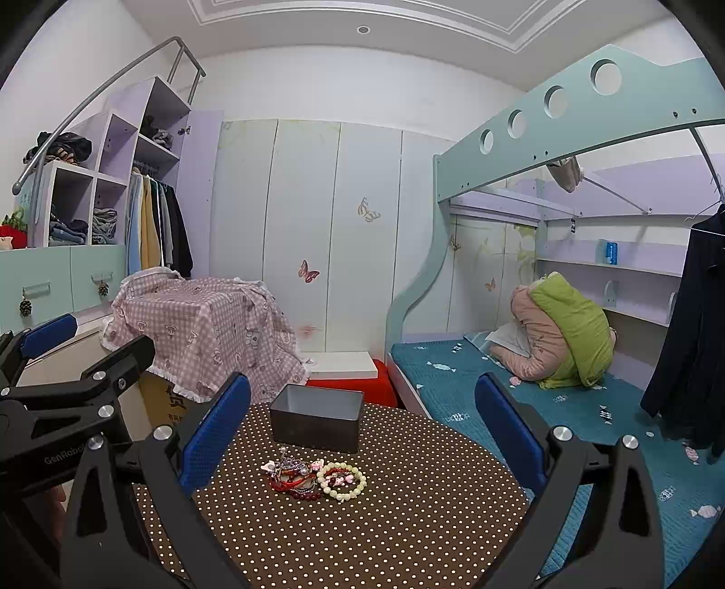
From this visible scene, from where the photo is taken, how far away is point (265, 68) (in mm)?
1377

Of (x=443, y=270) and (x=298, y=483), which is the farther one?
(x=443, y=270)

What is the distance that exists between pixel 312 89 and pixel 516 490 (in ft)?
6.877

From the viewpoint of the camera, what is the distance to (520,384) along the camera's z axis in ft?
3.814

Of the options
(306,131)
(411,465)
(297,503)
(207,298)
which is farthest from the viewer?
(306,131)

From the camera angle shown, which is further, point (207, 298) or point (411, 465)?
point (207, 298)

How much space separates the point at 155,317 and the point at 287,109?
1.456 meters

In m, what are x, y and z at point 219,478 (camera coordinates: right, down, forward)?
(-0.202, 0.259, 0.296)

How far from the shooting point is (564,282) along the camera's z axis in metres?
1.212

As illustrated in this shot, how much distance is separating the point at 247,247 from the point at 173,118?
1.079m

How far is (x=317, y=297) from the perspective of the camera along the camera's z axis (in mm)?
1673

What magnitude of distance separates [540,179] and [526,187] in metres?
0.182

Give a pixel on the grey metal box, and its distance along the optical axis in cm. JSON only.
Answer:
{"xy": [316, 423], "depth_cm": 39.0}

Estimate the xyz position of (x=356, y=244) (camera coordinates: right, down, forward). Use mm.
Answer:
(-31, -302, 1658)

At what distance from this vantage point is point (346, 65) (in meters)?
1.465

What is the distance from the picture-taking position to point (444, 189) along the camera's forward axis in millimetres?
1536

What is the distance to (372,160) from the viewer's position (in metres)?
1.590

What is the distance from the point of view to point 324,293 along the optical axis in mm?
1676
